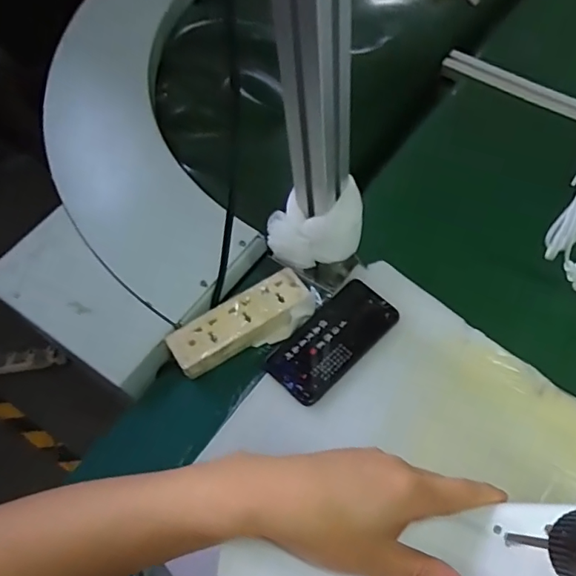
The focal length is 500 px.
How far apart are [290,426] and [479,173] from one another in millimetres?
494

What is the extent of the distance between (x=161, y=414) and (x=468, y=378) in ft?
1.169

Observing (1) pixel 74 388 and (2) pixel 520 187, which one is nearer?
(2) pixel 520 187

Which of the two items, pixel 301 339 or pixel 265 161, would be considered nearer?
pixel 301 339

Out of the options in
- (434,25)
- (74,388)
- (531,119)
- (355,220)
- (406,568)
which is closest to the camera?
(406,568)

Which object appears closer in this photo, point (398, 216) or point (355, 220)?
point (355, 220)

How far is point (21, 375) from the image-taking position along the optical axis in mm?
1489

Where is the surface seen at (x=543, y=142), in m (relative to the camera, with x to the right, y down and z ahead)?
(0.370, -0.203, 0.740)

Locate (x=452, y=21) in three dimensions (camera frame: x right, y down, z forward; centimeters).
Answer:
(28.6, -44.6, 92.1)

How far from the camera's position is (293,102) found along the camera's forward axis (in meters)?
0.425

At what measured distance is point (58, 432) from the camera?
147.6 centimetres

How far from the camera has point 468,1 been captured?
906mm

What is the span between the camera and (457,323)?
569 mm

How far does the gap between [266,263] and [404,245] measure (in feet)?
0.832

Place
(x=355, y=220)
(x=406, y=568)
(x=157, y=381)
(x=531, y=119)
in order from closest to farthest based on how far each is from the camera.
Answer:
(x=406, y=568)
(x=355, y=220)
(x=157, y=381)
(x=531, y=119)

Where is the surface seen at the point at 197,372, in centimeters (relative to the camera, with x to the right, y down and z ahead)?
(-10.0, 9.8, 56.0)

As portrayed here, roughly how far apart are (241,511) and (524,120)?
0.709m

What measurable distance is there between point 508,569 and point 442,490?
0.063 metres

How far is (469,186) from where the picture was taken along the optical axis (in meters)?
0.776

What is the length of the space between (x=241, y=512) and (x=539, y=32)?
144.7 cm

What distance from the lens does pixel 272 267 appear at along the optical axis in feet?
2.172

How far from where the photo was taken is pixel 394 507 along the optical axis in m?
0.258

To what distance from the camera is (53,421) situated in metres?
1.468
